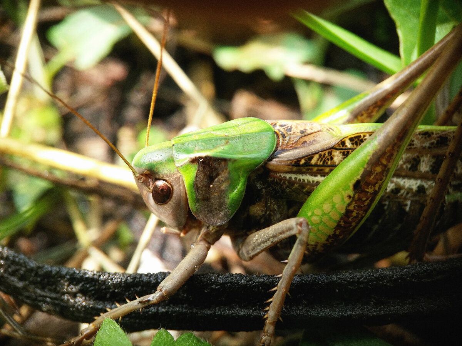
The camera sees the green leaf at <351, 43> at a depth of 4.5 cm.
